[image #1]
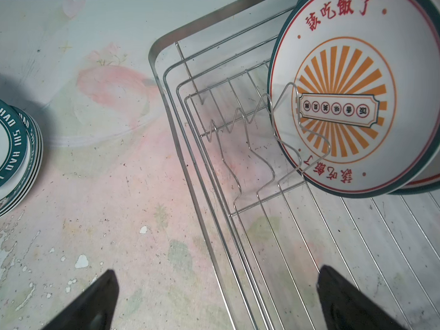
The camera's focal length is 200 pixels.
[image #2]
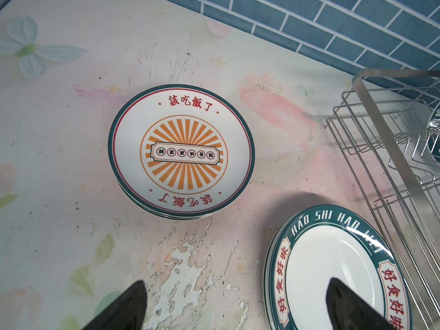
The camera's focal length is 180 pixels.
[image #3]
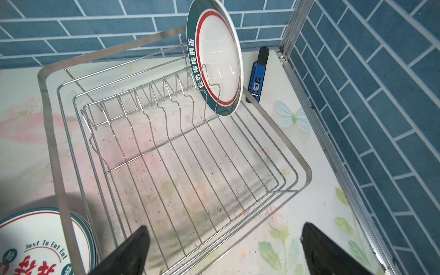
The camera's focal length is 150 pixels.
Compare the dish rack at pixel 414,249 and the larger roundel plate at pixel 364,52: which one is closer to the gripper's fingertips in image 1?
the larger roundel plate
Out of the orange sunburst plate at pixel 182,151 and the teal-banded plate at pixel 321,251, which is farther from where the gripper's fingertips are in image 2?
the teal-banded plate
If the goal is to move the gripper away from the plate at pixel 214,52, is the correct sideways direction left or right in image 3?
right
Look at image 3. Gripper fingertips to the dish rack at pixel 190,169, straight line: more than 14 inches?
no
